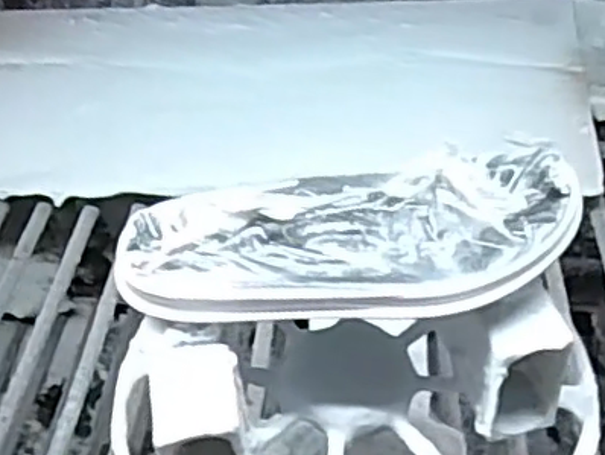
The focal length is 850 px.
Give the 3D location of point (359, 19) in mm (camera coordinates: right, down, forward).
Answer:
(90, -329, 1343)

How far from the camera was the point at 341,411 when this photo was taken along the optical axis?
0.493 meters

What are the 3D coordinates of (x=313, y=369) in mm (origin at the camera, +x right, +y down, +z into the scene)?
(7, 85, 516)

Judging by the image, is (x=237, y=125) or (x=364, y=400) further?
(x=237, y=125)

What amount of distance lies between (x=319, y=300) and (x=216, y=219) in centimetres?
7.6

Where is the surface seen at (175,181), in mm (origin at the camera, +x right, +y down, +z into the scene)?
(-164, -59, 1098)

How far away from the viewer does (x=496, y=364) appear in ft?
1.418

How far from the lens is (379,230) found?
436mm

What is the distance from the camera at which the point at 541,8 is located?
1.353m

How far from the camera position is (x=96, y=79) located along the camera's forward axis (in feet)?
4.149

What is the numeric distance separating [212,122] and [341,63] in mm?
204

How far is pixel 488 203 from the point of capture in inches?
16.76

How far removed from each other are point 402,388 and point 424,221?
120 mm

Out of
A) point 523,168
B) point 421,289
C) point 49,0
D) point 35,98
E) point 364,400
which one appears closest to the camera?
point 421,289

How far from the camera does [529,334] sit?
431 mm

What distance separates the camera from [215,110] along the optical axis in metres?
1.148

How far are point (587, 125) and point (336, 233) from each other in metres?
0.767

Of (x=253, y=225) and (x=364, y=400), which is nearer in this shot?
(x=253, y=225)

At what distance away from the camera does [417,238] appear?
43.1cm

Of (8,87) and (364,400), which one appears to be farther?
(8,87)

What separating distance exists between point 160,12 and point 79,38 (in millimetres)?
143

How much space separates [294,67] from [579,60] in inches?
16.24

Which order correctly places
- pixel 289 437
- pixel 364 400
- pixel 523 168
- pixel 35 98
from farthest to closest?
pixel 35 98 → pixel 289 437 → pixel 364 400 → pixel 523 168
